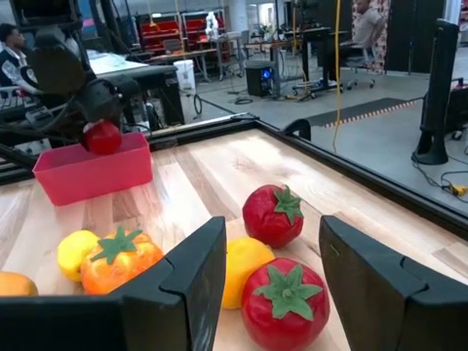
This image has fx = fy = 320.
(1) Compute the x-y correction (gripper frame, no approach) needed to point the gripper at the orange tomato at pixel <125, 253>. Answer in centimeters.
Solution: Shift 11.5 centimeters to the left and 10.6 centimeters down.
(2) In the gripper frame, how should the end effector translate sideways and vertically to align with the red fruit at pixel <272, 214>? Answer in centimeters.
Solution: To line the gripper up with the red fruit at pixel <272, 214> in its own frame, it should move 2.1 centimeters to the right and 9.5 centimeters down.
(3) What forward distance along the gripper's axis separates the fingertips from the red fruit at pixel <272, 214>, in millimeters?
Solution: Approximately 201 millimeters.
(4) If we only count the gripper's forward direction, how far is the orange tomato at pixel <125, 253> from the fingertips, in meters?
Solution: About 0.143 meters.
